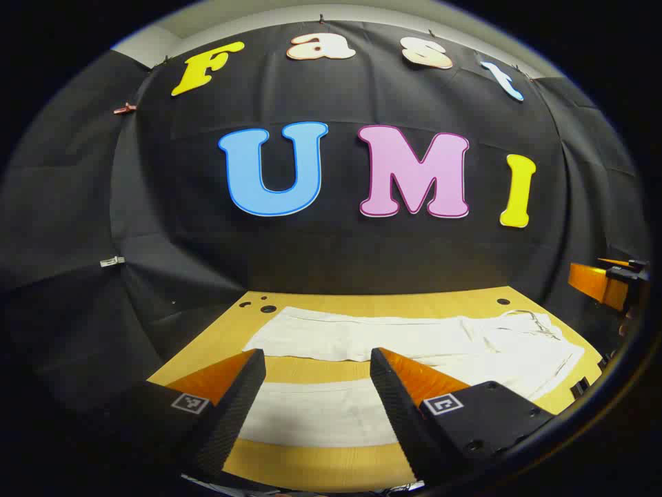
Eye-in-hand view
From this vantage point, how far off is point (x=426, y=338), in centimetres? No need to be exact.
46 centimetres
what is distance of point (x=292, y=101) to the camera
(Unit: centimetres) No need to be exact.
48 centimetres
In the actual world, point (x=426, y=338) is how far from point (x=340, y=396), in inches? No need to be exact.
10 inches
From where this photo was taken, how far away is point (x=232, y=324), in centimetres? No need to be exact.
57 centimetres
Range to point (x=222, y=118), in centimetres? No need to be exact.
50 centimetres
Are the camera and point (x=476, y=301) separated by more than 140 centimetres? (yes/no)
No
